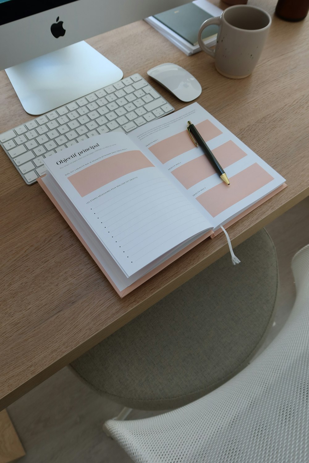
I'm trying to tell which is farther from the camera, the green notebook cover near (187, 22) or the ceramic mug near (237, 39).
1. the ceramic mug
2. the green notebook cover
2
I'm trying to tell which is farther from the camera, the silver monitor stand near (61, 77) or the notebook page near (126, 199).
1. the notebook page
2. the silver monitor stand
2
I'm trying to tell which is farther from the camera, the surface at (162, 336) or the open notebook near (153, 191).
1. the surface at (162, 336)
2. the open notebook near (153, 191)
1
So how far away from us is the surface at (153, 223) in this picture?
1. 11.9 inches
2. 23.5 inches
2
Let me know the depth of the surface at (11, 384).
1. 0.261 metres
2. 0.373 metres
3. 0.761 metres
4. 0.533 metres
4
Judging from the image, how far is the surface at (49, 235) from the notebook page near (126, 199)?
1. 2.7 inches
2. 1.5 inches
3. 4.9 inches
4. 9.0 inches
3
